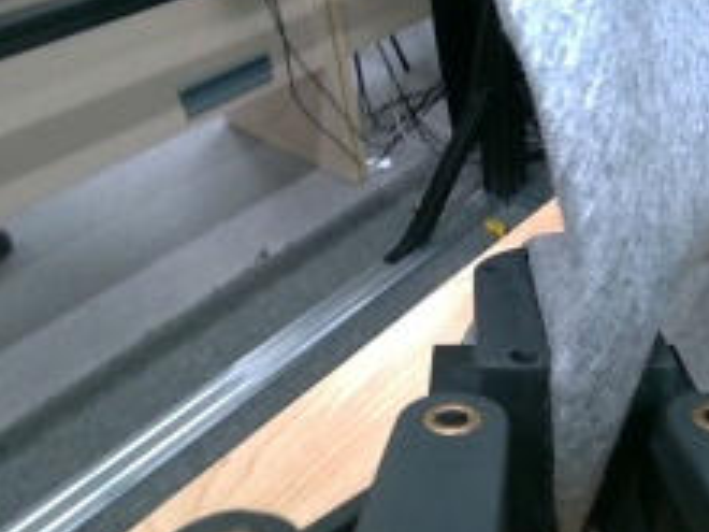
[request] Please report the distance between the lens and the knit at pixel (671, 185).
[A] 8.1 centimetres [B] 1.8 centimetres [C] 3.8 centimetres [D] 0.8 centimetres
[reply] A
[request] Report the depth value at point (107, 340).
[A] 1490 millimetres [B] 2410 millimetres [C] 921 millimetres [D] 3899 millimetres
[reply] A
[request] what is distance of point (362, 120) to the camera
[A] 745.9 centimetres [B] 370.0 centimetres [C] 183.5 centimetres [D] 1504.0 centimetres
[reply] C
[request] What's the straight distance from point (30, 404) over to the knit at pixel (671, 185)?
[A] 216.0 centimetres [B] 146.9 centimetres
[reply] B
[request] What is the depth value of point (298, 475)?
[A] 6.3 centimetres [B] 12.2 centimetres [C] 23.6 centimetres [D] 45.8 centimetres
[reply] D
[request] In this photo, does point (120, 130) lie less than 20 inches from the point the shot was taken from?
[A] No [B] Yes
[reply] A
